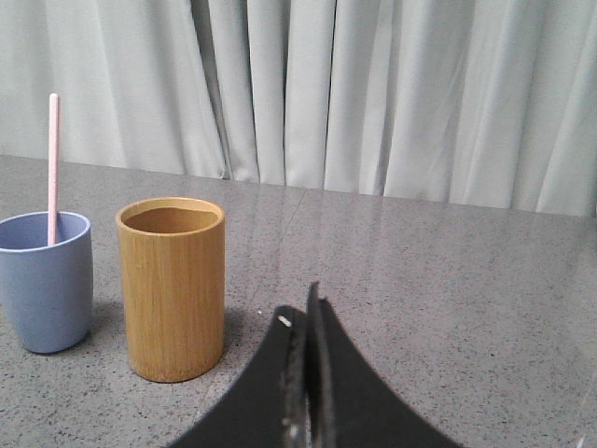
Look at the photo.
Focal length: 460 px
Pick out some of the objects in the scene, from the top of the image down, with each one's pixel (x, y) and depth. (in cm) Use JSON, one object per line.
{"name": "pink stick", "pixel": [54, 99], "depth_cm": 38.2}
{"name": "white curtain", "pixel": [491, 103], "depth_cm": 73.3}
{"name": "blue cup", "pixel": [46, 291], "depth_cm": 36.7}

